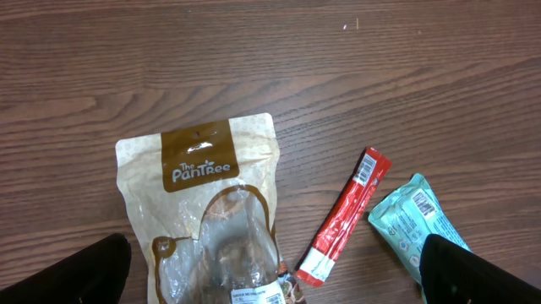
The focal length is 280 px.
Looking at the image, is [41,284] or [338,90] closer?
[41,284]

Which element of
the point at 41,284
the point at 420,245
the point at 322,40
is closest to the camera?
the point at 41,284

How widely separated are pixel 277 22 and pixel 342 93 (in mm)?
108

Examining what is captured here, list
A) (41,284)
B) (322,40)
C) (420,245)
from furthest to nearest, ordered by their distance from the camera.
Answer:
(322,40) > (420,245) > (41,284)

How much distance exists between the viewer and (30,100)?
0.262m

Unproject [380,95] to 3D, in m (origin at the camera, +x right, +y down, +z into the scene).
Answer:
(0.126, -0.067, 0.317)

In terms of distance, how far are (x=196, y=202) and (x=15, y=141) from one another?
18.2 centimetres

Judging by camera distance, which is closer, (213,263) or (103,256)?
(103,256)

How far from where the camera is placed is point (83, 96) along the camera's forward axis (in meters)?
0.269

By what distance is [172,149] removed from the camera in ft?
0.875

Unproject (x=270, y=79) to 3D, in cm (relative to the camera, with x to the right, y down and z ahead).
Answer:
(-0.2, -8.0, 29.9)

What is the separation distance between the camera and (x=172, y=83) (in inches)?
11.13

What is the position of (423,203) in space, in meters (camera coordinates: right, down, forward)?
(0.162, 0.054, 0.293)

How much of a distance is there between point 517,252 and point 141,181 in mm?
435

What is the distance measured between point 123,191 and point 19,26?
19.3 centimetres

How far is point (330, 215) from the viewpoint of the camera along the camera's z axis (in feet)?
0.952

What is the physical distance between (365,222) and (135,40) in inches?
12.29

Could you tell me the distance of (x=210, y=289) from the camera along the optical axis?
25.4 centimetres

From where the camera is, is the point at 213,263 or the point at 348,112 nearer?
the point at 213,263

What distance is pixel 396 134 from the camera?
31.6 cm

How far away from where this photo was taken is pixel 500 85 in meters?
0.343

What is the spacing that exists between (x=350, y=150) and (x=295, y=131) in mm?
66

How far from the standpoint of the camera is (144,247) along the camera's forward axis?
26.1cm
